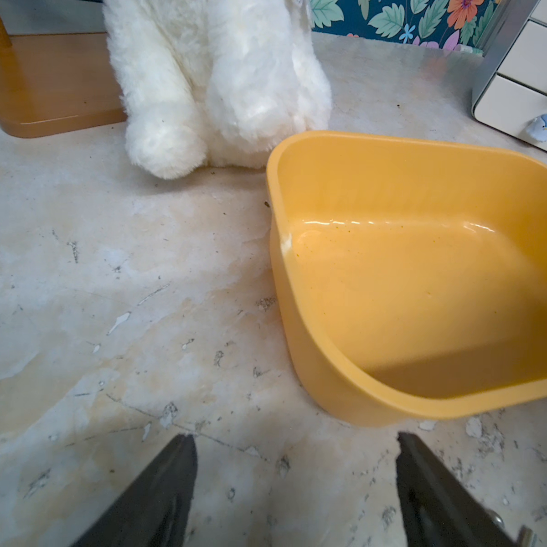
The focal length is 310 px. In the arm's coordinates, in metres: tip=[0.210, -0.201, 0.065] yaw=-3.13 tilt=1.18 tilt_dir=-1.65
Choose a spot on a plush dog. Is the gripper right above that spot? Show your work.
Plush dog: at (219, 73)
Going straight down, the gripper lands at: (273, 478)
Error right in the picture ≈ -0.050 m
Error up in the picture ≈ 0.142 m
Picture right, in the arm's axes = (cos(yaw), sin(yaw)) = (cos(-3.13), sin(-3.13)) = (-1.000, -0.012)
Picture up, in the arm's axes = (-sin(yaw), cos(yaw)) = (0.012, -1.000)
Move = error right · picture right + error up · picture up = -0.050 · (-1.000, -0.012) + 0.142 · (0.012, -1.000) = (0.052, -0.141) m
Goal = tip + move = (0.210, -0.201) + (0.052, -0.141) = (0.262, -0.342) m
Length of the move = √(0.052² + (-0.141)²) = 0.150 m
Lined up (within 0.02 m)? 0.150 ≥ 0.02, so no
